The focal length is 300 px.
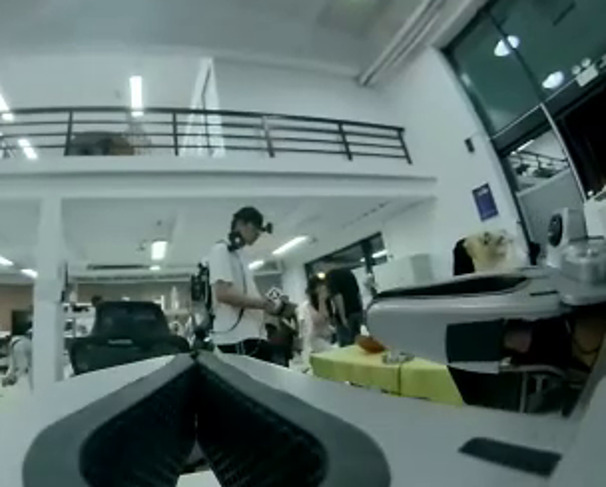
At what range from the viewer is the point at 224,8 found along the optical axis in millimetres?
4109

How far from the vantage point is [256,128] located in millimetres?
4027

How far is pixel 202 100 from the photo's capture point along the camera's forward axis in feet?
15.655

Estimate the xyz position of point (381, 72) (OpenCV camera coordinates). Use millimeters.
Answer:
(1596, -2998, 5270)

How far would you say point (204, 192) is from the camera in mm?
3194

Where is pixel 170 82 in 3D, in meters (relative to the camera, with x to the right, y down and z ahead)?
(-2.406, -3.173, 4.992)

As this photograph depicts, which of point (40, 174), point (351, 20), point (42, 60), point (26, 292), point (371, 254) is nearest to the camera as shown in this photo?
point (40, 174)

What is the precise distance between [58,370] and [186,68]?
5322 mm

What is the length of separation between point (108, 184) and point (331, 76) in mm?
4401

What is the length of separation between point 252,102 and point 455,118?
3099mm

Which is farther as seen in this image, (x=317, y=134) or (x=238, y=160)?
(x=317, y=134)

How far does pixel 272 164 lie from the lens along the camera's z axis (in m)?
3.603

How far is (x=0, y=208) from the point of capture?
2.230 meters

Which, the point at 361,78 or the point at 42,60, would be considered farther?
the point at 361,78

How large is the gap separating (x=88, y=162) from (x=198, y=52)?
2658 millimetres

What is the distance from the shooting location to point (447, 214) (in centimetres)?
494.3

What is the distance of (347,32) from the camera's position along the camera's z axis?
17.816 feet

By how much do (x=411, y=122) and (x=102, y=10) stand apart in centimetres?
543.0

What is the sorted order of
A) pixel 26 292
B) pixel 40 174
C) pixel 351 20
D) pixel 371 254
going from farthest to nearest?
1. pixel 371 254
2. pixel 351 20
3. pixel 26 292
4. pixel 40 174

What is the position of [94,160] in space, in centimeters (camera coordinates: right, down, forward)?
(-211.6, -85.9, 254.1)

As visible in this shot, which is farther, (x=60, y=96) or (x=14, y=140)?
(x=60, y=96)

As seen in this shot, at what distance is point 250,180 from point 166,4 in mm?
3306

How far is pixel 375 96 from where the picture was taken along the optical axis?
5.616m
